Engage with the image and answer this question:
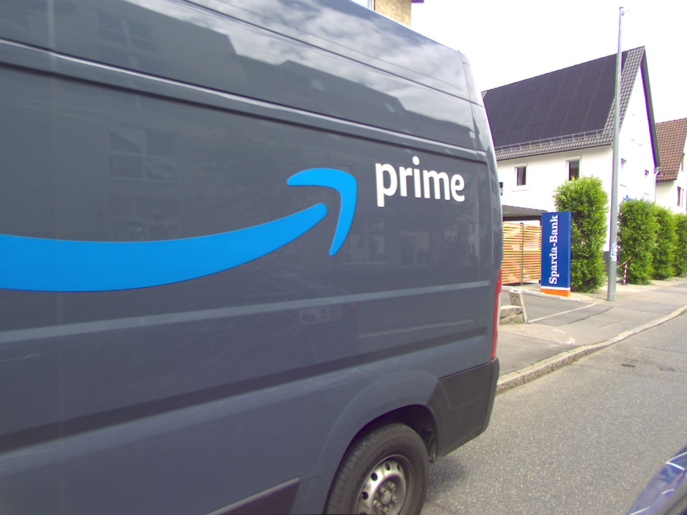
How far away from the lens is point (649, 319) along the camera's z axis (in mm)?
9784

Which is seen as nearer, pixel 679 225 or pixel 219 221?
pixel 219 221

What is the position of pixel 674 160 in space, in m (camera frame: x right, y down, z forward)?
(26.44, -7.46, 34.41)

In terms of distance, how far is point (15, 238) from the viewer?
109 cm

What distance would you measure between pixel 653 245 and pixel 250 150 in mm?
21789

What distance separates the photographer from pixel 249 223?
1499 mm

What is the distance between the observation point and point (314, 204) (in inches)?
66.6

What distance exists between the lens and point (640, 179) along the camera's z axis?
26.2m

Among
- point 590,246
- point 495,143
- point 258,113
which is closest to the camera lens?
point 258,113

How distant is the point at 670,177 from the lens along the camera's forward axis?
110 feet

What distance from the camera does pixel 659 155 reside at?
28921 millimetres

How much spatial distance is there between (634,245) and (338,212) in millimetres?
21167

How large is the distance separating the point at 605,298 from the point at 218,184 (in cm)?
1385

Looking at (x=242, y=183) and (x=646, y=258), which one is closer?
(x=242, y=183)

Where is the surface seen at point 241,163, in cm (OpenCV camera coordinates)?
(-35, -30, 142)

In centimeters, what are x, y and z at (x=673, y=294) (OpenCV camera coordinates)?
(1086, 117, 1425)

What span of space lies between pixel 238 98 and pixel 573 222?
1469 centimetres

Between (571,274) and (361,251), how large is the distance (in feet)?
46.3

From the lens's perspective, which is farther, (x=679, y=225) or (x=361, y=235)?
(x=679, y=225)

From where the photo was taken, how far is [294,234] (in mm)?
1811

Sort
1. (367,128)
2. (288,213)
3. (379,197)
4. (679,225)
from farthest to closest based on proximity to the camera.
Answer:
(679,225)
(379,197)
(367,128)
(288,213)

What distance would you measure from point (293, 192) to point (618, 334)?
8.31 m

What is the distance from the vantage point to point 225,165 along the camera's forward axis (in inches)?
54.0
